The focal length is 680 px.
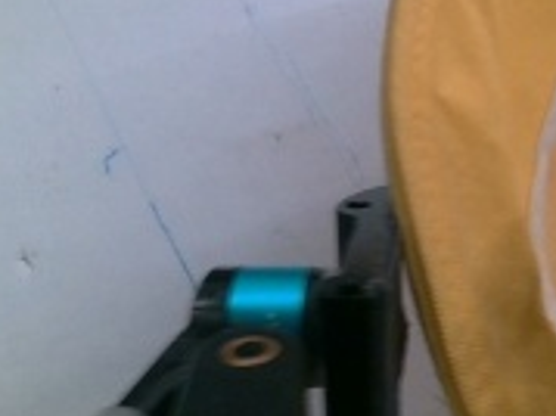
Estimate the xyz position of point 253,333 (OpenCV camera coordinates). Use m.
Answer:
(-0.002, 0.014, 0.075)

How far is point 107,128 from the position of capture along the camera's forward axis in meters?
0.206

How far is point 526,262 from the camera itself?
0.272 feet

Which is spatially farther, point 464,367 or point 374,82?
point 374,82

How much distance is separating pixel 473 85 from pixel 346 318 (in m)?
0.049

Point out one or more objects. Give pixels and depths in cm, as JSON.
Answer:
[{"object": "brim", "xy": [467, 150], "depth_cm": 9.9}]

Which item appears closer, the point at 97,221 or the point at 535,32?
the point at 535,32

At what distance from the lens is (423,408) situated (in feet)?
0.543

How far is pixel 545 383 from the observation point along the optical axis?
0.256 feet

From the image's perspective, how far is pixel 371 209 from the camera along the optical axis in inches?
3.73

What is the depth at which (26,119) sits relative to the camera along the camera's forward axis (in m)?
0.207

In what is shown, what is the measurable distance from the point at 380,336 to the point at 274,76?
5.98 inches

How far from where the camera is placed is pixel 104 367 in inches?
6.82

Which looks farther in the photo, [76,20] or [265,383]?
[76,20]

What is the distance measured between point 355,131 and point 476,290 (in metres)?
0.124

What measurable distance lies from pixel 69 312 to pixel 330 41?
11.2 cm

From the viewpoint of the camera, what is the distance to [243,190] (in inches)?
7.70

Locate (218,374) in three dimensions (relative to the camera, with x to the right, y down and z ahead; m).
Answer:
(-0.005, 0.016, 0.068)
